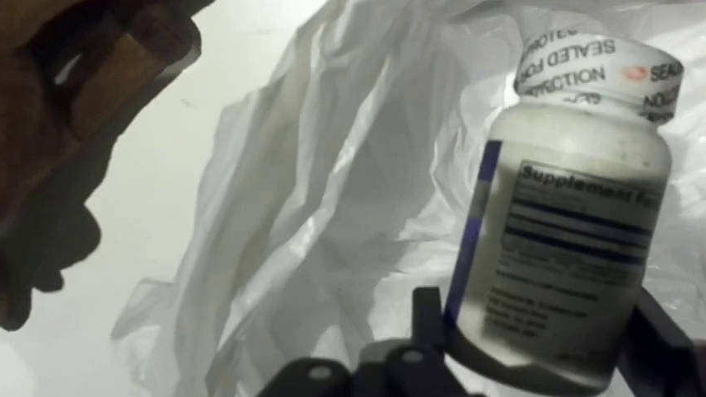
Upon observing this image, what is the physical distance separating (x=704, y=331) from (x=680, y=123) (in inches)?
3.45

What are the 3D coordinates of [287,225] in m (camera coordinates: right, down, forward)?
(-0.019, 0.008, 0.183)

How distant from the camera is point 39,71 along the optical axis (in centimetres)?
26.6

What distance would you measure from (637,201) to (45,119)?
0.239 meters

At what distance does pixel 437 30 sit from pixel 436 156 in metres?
0.049

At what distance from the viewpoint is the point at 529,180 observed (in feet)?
0.459

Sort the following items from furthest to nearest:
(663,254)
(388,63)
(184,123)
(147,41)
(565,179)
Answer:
(184,123) > (147,41) > (663,254) > (388,63) > (565,179)

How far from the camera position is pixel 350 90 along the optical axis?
0.184 meters

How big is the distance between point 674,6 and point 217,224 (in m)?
0.186

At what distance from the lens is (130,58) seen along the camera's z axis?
27.0 centimetres

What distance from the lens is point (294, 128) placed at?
0.178 meters

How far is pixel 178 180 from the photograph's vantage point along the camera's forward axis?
301 mm

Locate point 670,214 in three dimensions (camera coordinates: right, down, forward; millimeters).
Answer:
(129, 6, 234)

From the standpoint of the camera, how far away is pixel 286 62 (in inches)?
6.67

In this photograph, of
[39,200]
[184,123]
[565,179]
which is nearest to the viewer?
[565,179]

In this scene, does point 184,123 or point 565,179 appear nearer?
point 565,179

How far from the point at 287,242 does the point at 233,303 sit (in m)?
0.024

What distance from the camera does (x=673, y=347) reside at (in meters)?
0.122

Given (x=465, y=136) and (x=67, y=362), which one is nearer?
(x=465, y=136)

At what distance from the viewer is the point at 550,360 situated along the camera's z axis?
0.451ft

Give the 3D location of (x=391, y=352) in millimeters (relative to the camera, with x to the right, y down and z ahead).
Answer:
(8, 32, 124)

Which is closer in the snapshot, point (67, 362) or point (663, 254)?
point (663, 254)

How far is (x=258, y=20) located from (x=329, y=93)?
11.4cm
